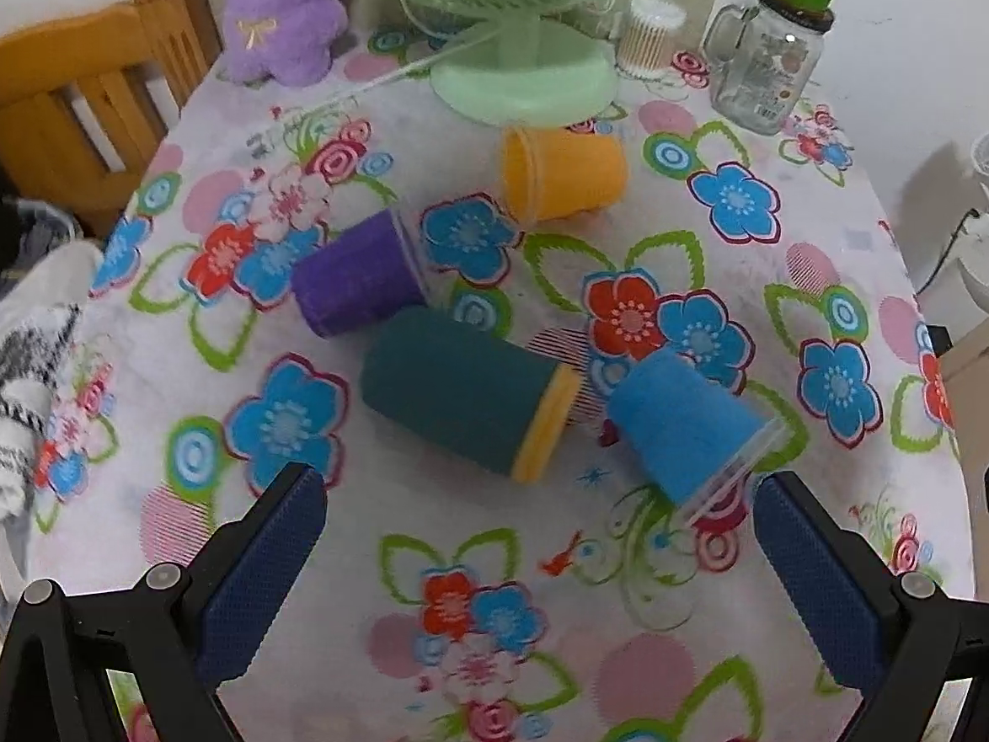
If you subtract the horizontal image position of the cotton swab jar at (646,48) from that of the purple cup at (365,276), measured from the left edge, is the result positive?
=> no
Which side of the purple plush would you tap to send it away from the middle of the picture, right or left?
=> right
If the robot exchanged the positions of the orange cup at (557,173) and the purple plush, would the orange cup at (557,173) appear on the left or right of the purple plush?
=> left
If they were exactly equal in size, which would fill less of the frame: the purple cup at (365,276) or the cotton swab jar?
=> the cotton swab jar
Would a robot be mistaken if it reported that the orange cup at (557,173) appears left of the purple cup at (365,276) in the camera image?
=> yes
If you stood beside the camera facing the same way as the lens, which side is the cotton swab jar on, right or left?
=> right
